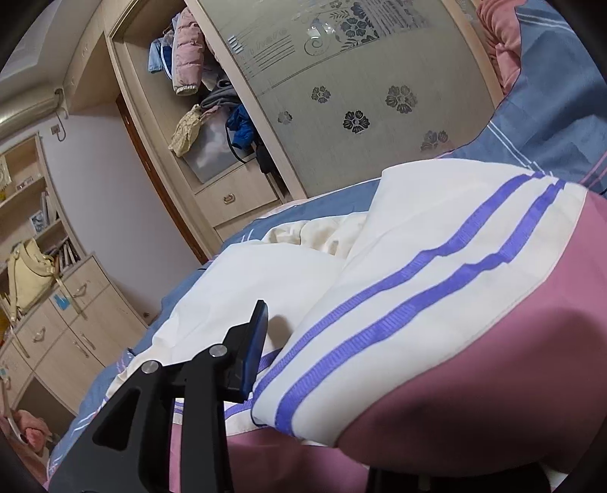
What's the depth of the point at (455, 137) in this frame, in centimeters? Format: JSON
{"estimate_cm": 54.0}
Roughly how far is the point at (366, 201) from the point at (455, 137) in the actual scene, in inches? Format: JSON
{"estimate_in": 16.4}
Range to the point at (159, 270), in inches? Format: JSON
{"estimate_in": 65.2}
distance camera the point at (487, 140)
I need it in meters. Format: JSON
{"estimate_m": 0.344}
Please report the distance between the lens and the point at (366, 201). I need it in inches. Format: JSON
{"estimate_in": 18.5}
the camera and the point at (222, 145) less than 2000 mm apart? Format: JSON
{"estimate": true}
